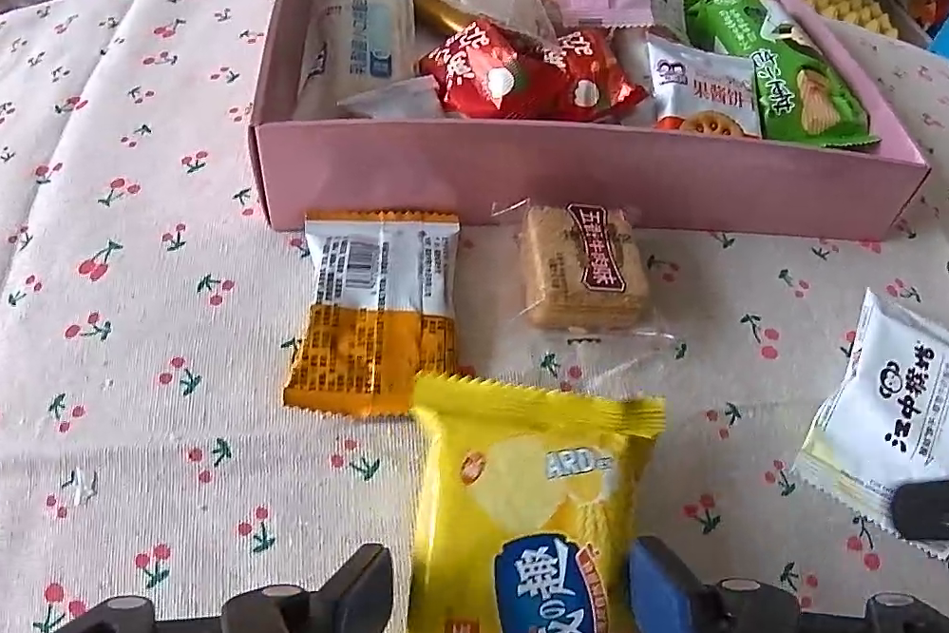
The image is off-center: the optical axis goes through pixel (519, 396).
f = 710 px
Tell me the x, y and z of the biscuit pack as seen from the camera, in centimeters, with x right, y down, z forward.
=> (2.3, -3.7, 20.9)
